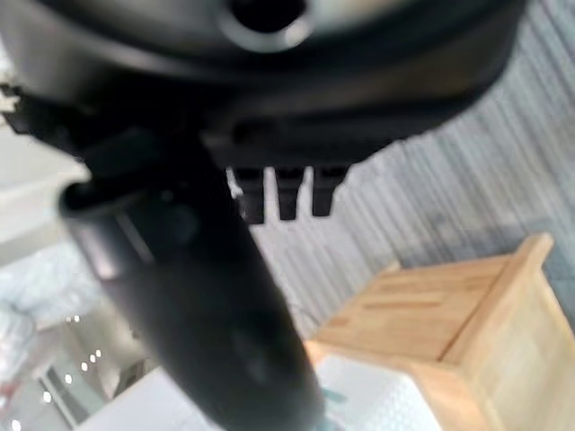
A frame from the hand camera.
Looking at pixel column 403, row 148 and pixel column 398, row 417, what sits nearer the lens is pixel column 398, row 417.
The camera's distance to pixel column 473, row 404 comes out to 38.1 cm.
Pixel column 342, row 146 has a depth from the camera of 7.1 cm.
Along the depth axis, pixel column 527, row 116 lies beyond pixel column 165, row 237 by 45.9 cm.
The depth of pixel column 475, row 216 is 68.5 cm.
